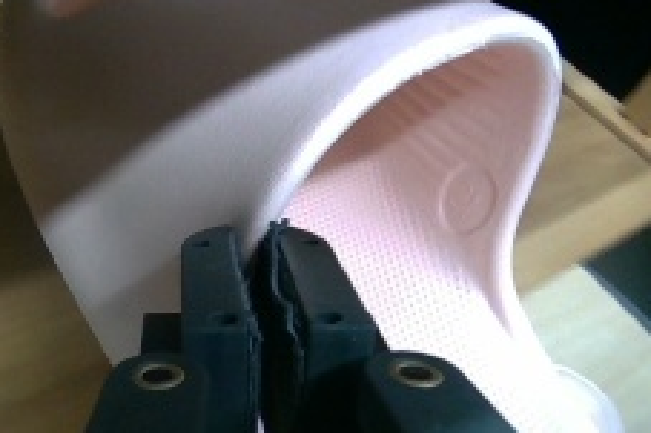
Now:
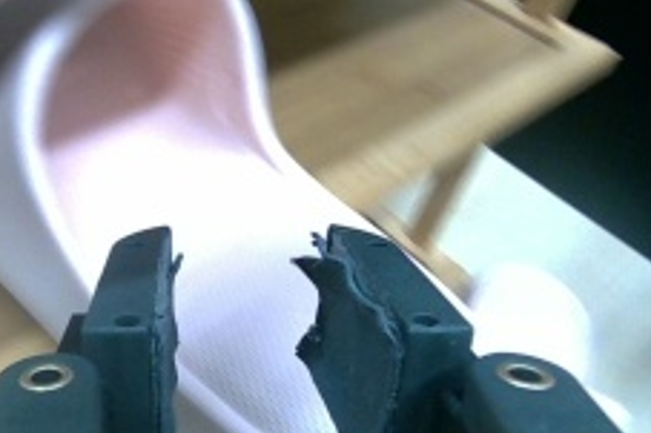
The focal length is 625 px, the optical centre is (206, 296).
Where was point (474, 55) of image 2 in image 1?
[572, 165]
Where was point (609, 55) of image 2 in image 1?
out of view
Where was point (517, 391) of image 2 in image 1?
on the gripper
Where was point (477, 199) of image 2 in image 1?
hidden
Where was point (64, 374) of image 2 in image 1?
on the gripper
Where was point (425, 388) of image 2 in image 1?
on the gripper
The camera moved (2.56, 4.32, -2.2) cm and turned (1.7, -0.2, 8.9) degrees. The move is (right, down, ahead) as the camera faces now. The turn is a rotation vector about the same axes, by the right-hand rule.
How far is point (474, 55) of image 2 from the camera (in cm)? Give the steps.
In image 1: (572, 165)
Lens distortion: small
Corrected for the turn = (572, 165) rotated by (-1.7, 0.2, -8.9) degrees = (549, 129)
Disparity in x = 549 − 474 = 75 px
Pixels from centre = 549 − 206 = 343 px
Depth = (focal length × move right − pixels from centre × move ahead) / disparity = (625 × 2.56 − 343 × (-2.2)) / 75 = (1600 − (-754.6)) / 75 = 2354.6 / 75 = 31.4 cm
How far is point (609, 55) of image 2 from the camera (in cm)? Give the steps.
In image 1: out of view, so can't triangulate
Estimated depth ≈ 32.7 cm
